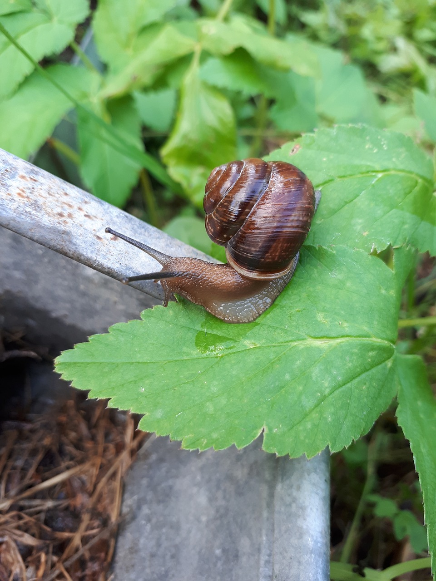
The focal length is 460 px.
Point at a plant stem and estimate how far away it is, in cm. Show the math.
Pixel: (363, 496)
Edge pixels: (344, 562), (379, 432)
Apparent span = sqrt((379 - 344)^2 + (562 - 432)^2) = 135 px
True span ≈ 3.0 cm
Distance = focal length * true span / apparent span = 460 * 3.0 / 135 = 10.2 cm
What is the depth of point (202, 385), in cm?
7.3
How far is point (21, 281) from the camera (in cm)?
8.8
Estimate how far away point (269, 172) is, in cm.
8.5
